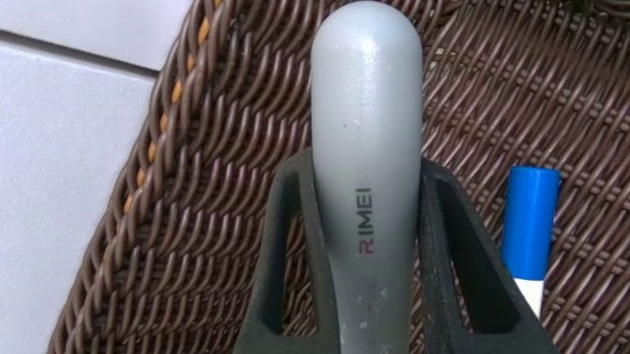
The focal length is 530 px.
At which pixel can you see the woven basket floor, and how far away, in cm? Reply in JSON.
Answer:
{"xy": [624, 97], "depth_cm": 18.3}

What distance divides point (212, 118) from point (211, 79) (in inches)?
0.57

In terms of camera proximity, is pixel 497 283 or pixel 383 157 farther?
pixel 383 157

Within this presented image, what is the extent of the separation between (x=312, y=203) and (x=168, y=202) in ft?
0.228

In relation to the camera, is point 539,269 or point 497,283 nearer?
point 497,283

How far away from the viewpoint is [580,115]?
0.189 meters

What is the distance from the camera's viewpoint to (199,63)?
165 millimetres

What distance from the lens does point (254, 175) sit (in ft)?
0.663

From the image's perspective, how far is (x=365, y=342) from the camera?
15.3cm

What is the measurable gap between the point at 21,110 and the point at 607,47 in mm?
191

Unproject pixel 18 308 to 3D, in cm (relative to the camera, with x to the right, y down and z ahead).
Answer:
(-10.6, 4.7, 18.9)

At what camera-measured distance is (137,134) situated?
0.590ft

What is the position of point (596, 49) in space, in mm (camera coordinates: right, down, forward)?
(101, -46, 189)

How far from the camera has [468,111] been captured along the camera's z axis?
0.212 metres

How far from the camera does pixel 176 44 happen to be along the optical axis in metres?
0.166

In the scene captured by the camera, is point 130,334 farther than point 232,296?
No

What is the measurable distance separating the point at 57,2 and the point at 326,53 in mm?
73

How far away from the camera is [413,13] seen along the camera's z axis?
211 mm

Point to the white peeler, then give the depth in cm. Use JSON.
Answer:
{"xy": [367, 97], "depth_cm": 13.1}
